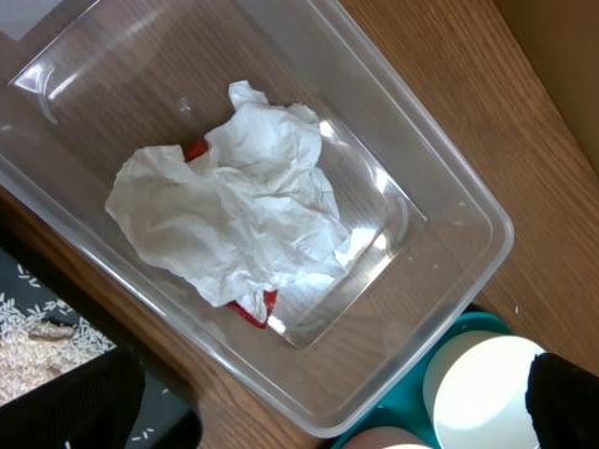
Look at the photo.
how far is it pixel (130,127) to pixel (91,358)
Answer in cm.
17.2 cm
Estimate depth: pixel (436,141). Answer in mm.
244 mm
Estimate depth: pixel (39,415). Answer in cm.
6.7 cm
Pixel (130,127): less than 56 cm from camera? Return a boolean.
True
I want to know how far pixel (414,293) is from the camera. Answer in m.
0.356 m
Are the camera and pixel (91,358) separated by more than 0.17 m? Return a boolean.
True
